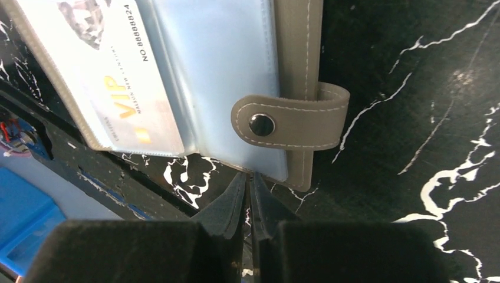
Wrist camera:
Query: Robot, is the white credit card at x=85, y=35 under 5 cm from your finger tips? Reply YES or NO.
Result: NO.
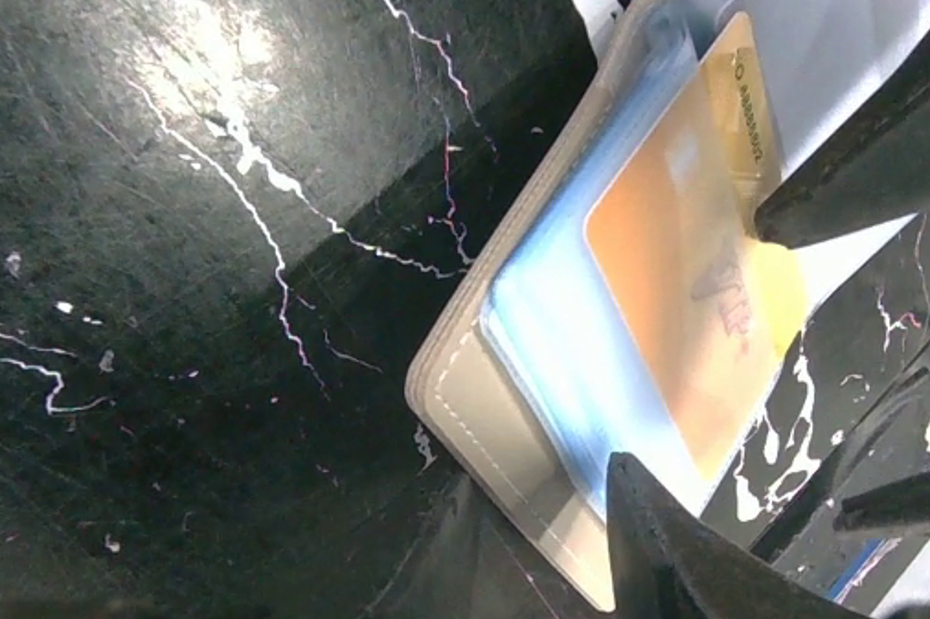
Query: Robot, is the gold card at x=704, y=283 under 10 cm from your finger tips? Reply YES or NO.
Result: YES.
